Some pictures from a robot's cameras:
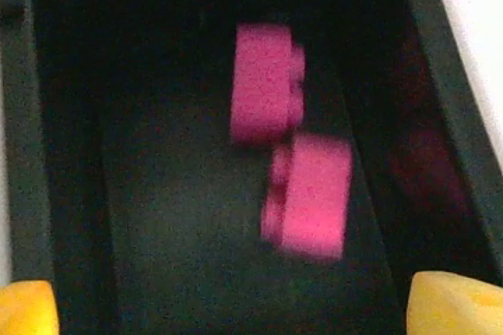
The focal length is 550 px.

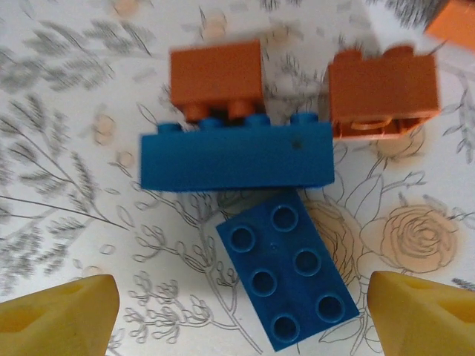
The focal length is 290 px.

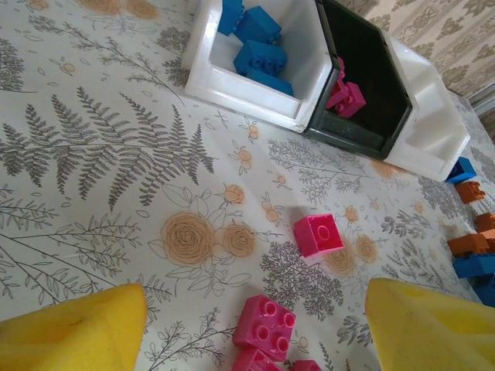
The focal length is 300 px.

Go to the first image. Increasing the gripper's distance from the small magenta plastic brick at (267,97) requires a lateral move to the left.
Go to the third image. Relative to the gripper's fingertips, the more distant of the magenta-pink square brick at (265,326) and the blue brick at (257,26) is the blue brick.
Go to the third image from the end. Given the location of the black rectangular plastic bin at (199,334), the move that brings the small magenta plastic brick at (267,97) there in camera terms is 0.023 metres left, 0.083 metres down and 0.004 metres forward.
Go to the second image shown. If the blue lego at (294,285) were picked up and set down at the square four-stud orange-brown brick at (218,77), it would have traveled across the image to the left.
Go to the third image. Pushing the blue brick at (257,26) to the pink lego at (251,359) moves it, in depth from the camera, closer
